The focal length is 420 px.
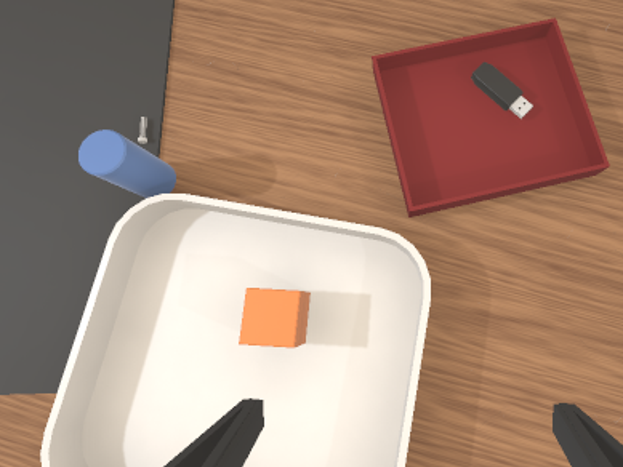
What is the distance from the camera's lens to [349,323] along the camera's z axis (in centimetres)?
28.4

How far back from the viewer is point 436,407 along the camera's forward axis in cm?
27.0

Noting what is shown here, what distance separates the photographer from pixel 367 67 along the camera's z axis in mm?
320

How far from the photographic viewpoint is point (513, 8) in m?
0.304

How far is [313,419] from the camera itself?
10.99 inches

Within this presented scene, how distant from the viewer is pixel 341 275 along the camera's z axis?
0.954 ft

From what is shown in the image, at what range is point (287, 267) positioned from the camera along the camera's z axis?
29.9 cm

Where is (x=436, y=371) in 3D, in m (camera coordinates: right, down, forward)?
(0.085, 0.092, 0.273)

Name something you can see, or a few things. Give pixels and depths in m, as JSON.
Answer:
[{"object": "tray", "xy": [196, 370], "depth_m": 0.300}, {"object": "cylinder", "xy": [125, 163], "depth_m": 0.275}, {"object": "plug", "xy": [500, 90], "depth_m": 0.282}, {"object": "bolt", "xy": [143, 131], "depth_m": 0.337}, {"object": "cube", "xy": [274, 317], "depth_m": 0.262}]

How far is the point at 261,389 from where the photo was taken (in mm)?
289
